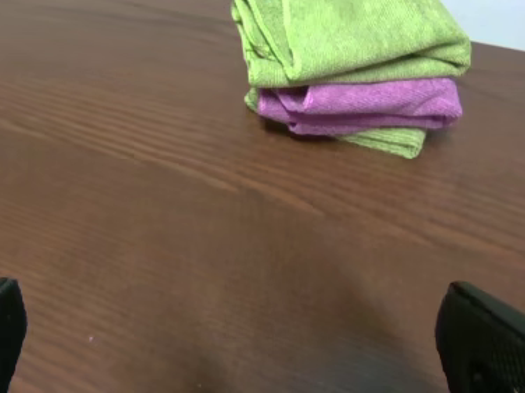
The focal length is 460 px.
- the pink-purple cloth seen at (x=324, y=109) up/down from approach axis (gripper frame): 48 millimeters down
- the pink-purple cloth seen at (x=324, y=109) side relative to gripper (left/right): right
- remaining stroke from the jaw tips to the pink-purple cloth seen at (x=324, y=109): 230 millimeters
